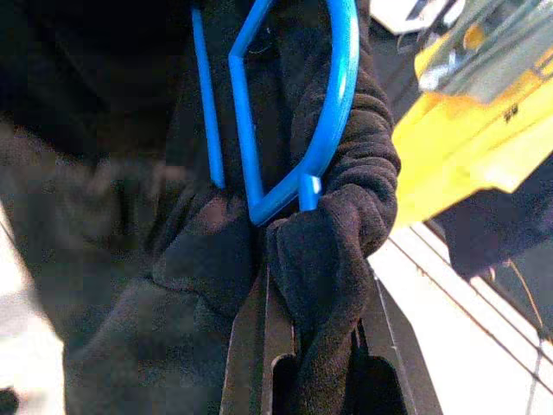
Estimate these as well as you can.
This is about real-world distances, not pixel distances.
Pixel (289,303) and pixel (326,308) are 0.008 m apart.
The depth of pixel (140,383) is 0.101 m.
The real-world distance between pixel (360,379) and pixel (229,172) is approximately 0.091 m.
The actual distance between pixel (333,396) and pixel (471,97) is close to 0.773 m.
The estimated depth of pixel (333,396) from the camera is 0.064 m.
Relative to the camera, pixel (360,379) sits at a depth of 0.066 m.
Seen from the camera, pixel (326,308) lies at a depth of 0.070 m.
